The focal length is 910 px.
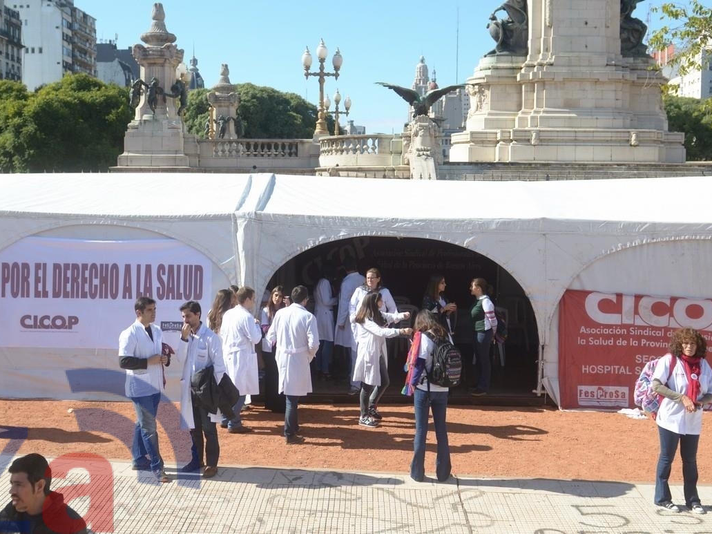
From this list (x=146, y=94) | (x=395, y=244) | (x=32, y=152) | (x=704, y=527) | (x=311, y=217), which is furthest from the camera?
(x=32, y=152)

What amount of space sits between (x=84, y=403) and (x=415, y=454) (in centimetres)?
527

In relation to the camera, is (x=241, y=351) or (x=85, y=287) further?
(x=85, y=287)

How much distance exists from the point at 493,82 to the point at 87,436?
83.0 feet

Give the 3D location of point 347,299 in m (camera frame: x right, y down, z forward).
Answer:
(-0.12, 0.47, 13.10)

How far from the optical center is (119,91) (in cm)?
5995

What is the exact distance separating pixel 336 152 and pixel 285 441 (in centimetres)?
2433

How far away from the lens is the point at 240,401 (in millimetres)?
10878

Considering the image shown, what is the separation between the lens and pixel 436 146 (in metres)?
28.2

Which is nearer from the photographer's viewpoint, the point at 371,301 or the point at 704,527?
the point at 704,527

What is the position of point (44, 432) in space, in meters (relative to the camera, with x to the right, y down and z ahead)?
(-3.57, 1.90, 10.45)

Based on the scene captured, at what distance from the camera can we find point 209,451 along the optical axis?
8761 mm

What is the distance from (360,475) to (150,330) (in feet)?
8.11

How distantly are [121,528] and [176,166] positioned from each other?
95.6ft

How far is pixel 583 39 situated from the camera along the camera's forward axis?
105ft

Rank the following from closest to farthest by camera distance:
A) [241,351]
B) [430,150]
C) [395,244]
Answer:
1. [241,351]
2. [395,244]
3. [430,150]

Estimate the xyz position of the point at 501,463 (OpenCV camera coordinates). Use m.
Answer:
(1.51, 2.04, 9.40)

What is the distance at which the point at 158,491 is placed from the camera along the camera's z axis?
8.28m

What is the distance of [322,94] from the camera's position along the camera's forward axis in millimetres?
38583

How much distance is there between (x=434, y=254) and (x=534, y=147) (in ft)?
53.8

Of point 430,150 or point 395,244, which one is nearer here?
point 395,244

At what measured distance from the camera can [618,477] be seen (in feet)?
29.4

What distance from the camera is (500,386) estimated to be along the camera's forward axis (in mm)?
13045
